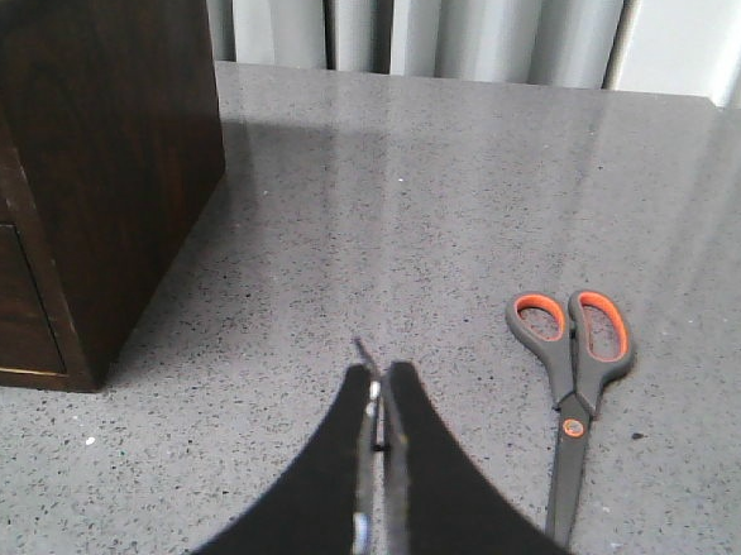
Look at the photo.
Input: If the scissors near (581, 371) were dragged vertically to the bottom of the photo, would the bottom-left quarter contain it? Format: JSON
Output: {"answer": "no"}
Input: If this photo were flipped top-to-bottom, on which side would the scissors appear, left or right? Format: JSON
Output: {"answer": "right"}
